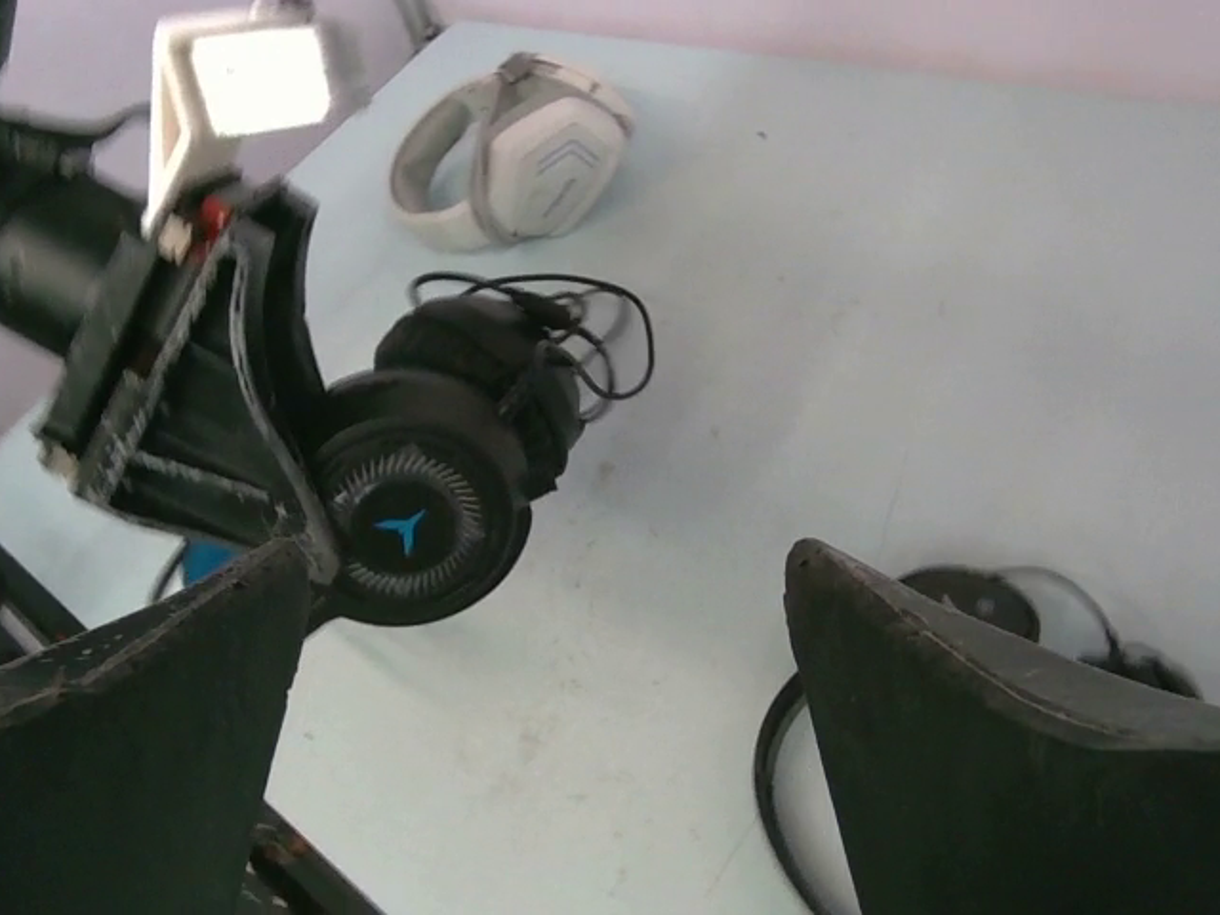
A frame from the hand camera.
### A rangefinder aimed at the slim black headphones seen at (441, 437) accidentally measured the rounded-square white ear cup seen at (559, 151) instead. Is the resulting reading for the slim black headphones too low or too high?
too high

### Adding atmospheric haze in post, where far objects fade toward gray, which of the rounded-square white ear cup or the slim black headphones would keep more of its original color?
the slim black headphones

